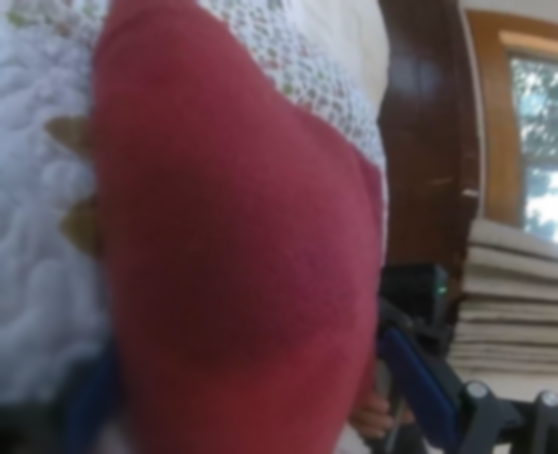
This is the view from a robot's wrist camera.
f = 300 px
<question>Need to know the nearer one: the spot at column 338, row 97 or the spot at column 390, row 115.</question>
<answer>spot at column 338, row 97</answer>
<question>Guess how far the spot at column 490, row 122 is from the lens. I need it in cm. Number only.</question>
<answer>89.5</answer>
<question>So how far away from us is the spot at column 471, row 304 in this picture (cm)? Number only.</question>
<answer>84.0</answer>
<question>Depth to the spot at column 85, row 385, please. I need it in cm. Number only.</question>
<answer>6.4</answer>
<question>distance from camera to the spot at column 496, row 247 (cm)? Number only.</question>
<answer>78.5</answer>
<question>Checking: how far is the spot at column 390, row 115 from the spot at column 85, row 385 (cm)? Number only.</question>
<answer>110.8</answer>
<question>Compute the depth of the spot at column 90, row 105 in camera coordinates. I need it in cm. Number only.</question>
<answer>10.3</answer>
